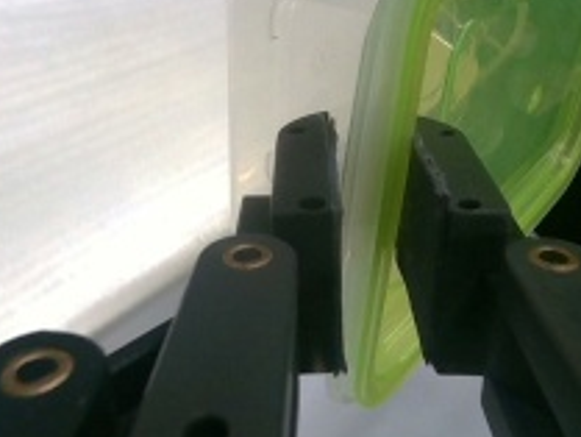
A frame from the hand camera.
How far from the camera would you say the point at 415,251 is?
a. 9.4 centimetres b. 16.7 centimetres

a.

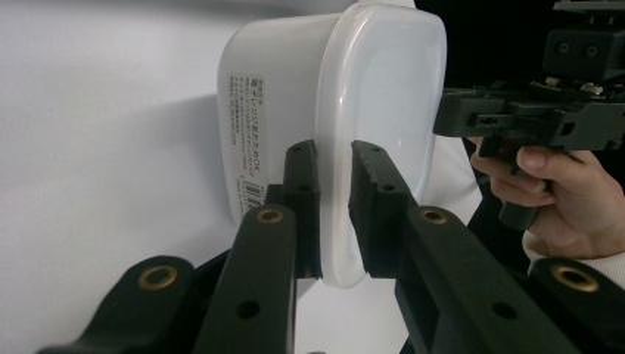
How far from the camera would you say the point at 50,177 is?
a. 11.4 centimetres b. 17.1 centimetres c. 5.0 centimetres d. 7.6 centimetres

a.

